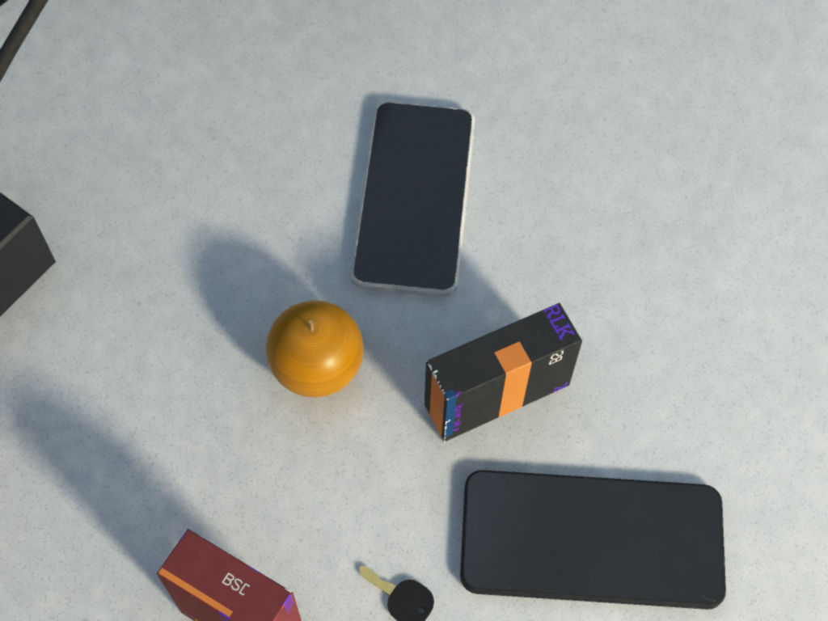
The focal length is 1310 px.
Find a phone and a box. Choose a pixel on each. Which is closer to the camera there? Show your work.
Phone: at (414, 200), depth ≈ 87.5 cm
Box: at (500, 371), depth ≈ 75.5 cm
Depths: 75.5 < 87.5
Closer to the camera: box
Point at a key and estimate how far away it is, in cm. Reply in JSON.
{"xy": [403, 597], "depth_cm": 76.2}
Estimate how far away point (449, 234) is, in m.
0.864
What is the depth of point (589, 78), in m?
0.931
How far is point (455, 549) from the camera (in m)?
0.778
